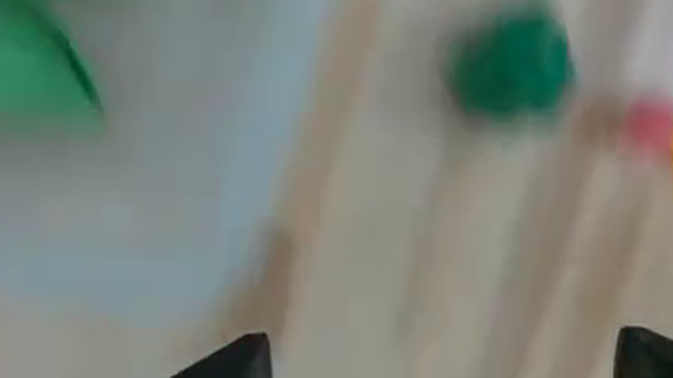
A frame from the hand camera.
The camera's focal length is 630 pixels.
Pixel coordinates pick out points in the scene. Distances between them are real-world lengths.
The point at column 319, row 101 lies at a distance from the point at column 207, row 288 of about 8.0 centimetres.
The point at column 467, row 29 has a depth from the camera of 25.8 centimetres.
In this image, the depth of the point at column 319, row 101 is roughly 23.7 centimetres.
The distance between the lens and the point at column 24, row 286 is 20.6 centimetres.
